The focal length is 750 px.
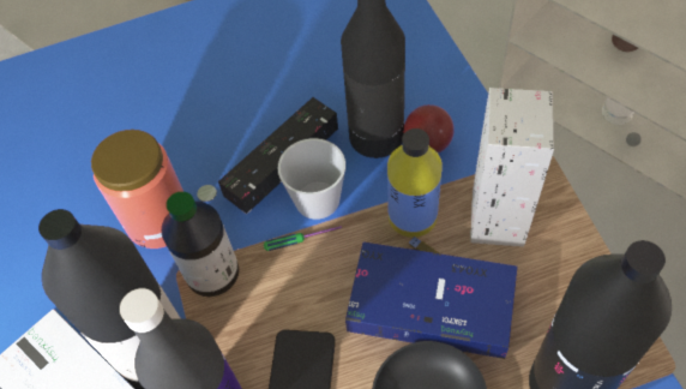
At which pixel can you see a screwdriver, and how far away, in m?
(290,240), 0.952 m

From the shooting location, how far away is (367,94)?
915 mm

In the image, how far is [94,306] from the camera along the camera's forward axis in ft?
2.205

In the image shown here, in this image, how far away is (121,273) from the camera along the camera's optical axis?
67.8 cm

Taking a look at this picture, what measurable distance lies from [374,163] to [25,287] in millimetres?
472

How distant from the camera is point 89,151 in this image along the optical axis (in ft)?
3.480

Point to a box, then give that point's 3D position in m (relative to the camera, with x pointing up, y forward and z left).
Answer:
[511,165], at (0.031, 0.795, -0.178)

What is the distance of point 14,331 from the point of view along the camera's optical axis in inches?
36.28

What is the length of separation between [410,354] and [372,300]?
0.249 feet

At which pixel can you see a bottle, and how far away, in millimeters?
(199, 245), 832 millimeters

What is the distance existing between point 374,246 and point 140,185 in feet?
0.921

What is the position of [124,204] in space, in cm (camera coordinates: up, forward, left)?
(-1.2, 87.6, 25.2)

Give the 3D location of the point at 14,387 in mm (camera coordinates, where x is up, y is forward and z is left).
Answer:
(-210, 827, 357)

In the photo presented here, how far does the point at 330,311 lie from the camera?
35.82 inches

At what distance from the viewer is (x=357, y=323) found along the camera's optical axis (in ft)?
2.838

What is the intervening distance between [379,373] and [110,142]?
40.6 cm

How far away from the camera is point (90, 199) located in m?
1.018
